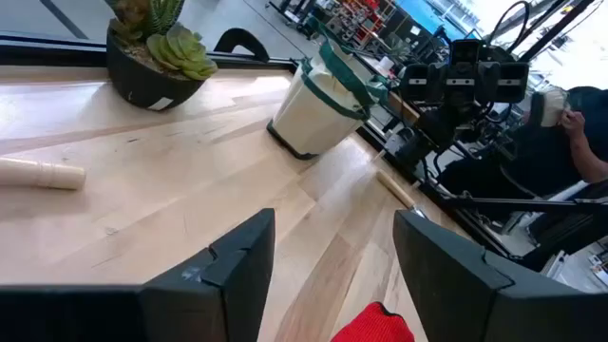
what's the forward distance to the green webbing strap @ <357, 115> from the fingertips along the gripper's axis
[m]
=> 0.340 m
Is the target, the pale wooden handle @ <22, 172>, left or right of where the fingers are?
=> left
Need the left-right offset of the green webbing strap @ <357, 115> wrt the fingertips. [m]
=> right 0.061 m
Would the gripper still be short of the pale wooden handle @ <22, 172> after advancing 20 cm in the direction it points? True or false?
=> false
